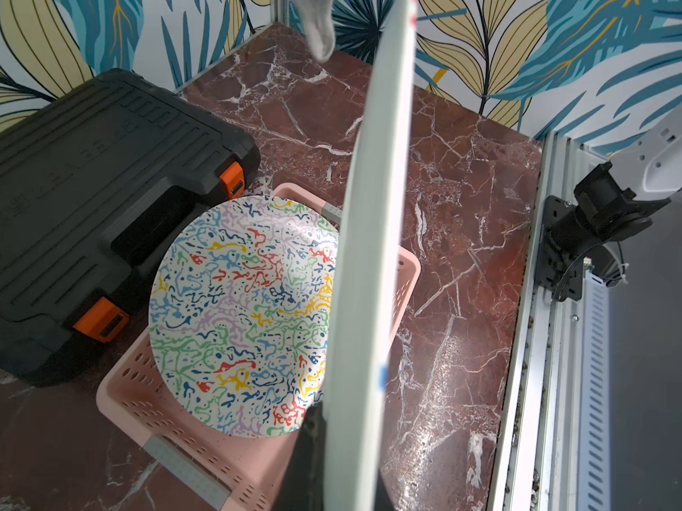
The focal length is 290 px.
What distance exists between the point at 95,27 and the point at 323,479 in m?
0.627

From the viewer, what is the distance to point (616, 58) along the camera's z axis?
553mm

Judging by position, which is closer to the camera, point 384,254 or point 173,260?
point 384,254

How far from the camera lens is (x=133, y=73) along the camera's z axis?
1.462 feet

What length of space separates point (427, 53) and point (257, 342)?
0.712 meters

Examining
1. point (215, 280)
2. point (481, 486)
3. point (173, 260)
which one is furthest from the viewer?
point (481, 486)

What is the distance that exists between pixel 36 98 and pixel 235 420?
0.496 meters

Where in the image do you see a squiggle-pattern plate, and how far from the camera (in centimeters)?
(239, 309), 31.7 centimeters

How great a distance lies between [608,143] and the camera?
0.660m

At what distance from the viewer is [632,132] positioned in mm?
628

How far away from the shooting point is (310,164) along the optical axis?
519 mm

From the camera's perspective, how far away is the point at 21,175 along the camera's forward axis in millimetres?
328

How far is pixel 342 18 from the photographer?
70.6 centimetres

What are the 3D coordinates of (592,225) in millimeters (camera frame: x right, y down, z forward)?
(366, -42, 432)

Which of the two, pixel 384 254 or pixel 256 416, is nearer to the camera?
pixel 384 254

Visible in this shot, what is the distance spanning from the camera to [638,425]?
39.5 cm

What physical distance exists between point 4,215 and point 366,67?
0.699 meters

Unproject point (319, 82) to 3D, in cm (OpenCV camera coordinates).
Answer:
(-4.8, -36.0, 63.6)
